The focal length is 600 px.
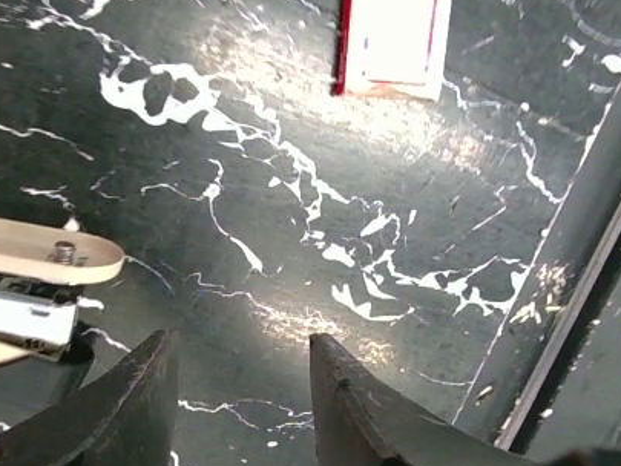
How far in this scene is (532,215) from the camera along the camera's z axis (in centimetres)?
27.7

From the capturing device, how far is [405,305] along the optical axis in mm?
272

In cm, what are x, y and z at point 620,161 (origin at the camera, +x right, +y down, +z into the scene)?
(14.0, -3.2, 28.8)

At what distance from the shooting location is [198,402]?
0.848ft

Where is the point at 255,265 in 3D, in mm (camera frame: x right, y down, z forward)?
(-24, 14, 252)

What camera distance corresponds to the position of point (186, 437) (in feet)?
0.855

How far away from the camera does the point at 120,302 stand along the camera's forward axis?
0.241 meters

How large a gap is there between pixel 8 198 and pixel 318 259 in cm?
12.8

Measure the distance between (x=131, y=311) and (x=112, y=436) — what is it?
0.172m

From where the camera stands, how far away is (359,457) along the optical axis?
8.3cm

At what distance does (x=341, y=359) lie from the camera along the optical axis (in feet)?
0.401

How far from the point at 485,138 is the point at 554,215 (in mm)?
50

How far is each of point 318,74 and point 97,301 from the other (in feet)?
0.421

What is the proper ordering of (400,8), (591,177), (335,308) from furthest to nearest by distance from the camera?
(591,177)
(335,308)
(400,8)

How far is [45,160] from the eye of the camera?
0.224 m

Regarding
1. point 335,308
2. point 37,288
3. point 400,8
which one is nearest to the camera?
point 37,288

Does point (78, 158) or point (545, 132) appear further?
point (545, 132)

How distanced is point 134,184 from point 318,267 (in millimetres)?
84

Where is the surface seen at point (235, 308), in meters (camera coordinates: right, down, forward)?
(-0.032, 0.033, 0.254)

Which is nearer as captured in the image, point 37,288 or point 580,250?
point 37,288

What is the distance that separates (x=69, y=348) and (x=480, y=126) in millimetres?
192

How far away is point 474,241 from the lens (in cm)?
27.3

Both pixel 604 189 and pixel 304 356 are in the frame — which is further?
pixel 604 189
